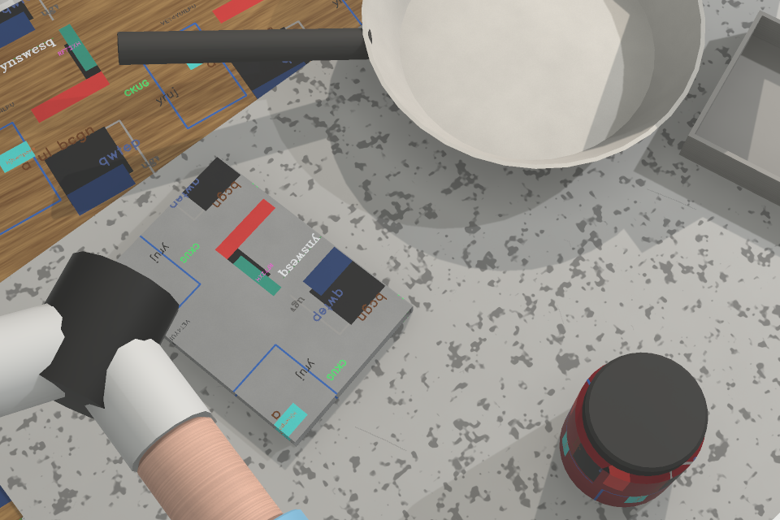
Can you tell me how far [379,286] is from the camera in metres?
0.829

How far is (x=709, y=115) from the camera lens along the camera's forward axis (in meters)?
0.889

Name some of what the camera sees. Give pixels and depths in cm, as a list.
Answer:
- jar [633,429]: 70.8 cm

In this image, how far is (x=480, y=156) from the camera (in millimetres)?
829

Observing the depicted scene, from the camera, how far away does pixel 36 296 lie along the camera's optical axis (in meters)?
0.837

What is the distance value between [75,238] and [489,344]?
0.956 ft

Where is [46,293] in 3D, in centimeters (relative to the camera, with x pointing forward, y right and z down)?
(83.8, -23.1, 2.3)

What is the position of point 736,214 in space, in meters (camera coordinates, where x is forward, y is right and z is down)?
(0.864, 0.240, -0.032)

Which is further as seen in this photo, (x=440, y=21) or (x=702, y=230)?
(x=440, y=21)

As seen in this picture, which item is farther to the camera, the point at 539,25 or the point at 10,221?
the point at 539,25

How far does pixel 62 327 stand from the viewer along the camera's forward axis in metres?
0.627

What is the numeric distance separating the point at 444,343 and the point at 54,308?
0.283 m

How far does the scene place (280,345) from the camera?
2.669ft

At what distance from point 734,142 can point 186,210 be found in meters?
0.386

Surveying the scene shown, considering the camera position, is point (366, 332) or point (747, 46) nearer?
point (366, 332)

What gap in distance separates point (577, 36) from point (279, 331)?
0.311 metres

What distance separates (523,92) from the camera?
894 mm

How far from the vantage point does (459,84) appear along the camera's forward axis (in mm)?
896
